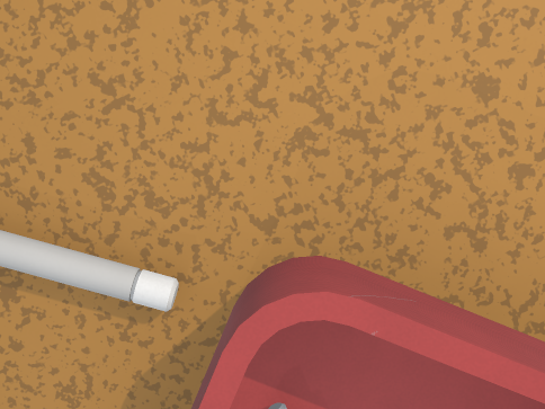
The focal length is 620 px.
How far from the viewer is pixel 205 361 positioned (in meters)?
0.172

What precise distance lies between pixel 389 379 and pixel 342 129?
6.9cm

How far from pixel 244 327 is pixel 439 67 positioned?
0.081 meters

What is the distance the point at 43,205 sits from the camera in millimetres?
165

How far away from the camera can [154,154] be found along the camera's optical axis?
162mm

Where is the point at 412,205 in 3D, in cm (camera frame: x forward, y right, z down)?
(16.3, 3.7, 0.0)

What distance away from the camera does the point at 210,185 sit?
0.163 metres

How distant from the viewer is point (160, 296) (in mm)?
160

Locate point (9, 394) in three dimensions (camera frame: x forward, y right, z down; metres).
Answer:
(0.176, -0.075, 0.054)

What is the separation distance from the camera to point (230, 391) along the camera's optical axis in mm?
142

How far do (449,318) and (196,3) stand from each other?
10.0 cm

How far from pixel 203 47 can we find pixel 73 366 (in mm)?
95

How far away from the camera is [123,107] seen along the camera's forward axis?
160 millimetres

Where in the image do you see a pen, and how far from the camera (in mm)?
(41, 259), 159 mm

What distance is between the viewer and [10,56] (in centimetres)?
15.8
